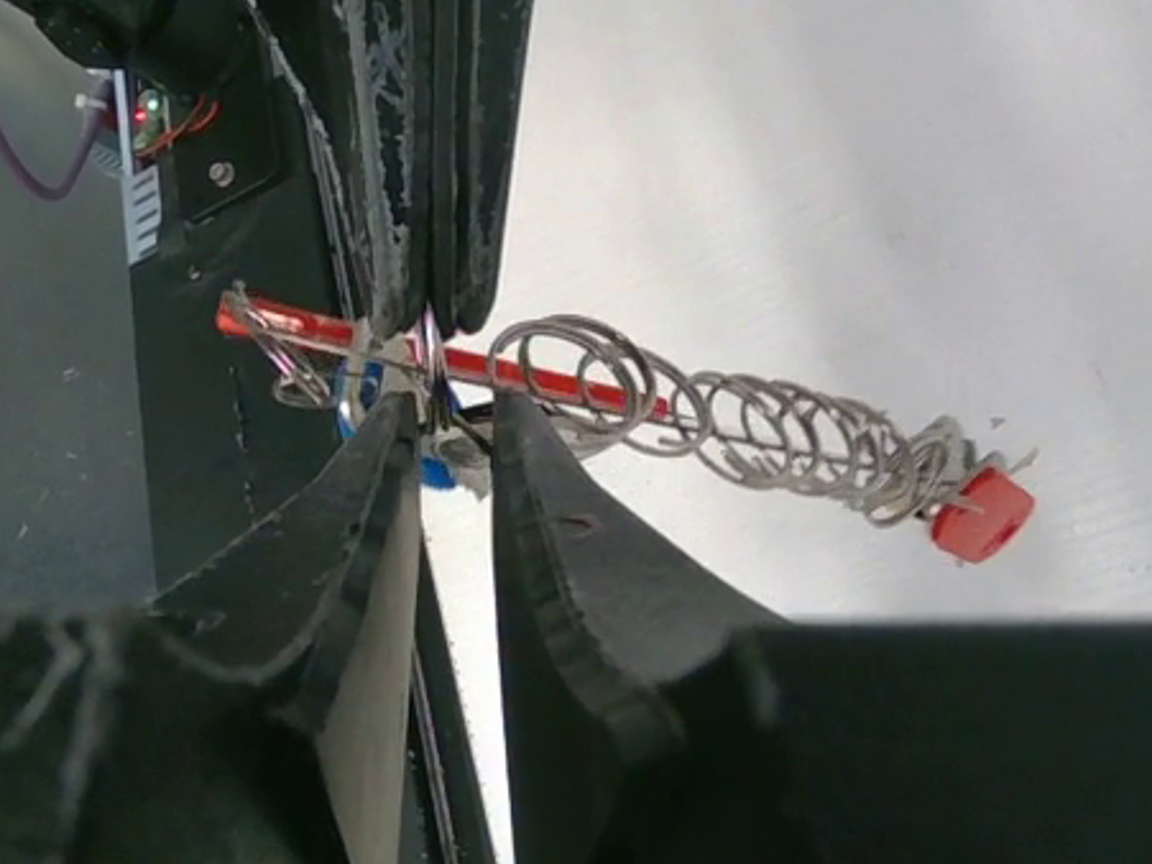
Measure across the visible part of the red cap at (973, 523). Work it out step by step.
Physical size ≈ 3.3 cm
Edges: (946, 552), (1014, 483)
Size in the image = sqrt((1014 - 946)^2 + (552 - 483)^2) = 97 px
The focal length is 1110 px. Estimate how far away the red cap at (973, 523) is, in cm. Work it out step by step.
Depth = focal length * physical size / size in the image = 1110 * 3.3 / 97 = 37.8 cm
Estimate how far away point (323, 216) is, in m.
0.569
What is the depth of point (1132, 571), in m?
0.355
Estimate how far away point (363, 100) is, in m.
0.125
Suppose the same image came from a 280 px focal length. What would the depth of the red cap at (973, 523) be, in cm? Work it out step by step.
Depth = focal length * physical size / size in the image = 280 * 3.3 / 97 = 9.5 cm
